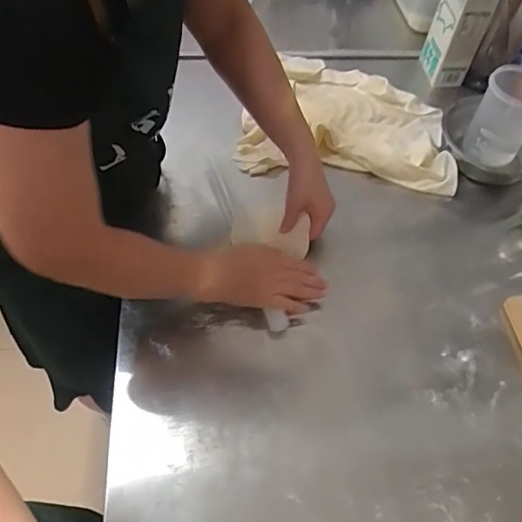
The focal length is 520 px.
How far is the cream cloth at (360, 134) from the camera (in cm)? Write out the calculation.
Edge pixels: (237, 143), (457, 168)
True span: about 39.1 cm
Span in pixels = sqrt((457 - 237)^2 + (168 - 143)^2) = 221 px
Distance = focal length * true span / span in pixels = 520 * 39.1 / 221 = 92.0 cm
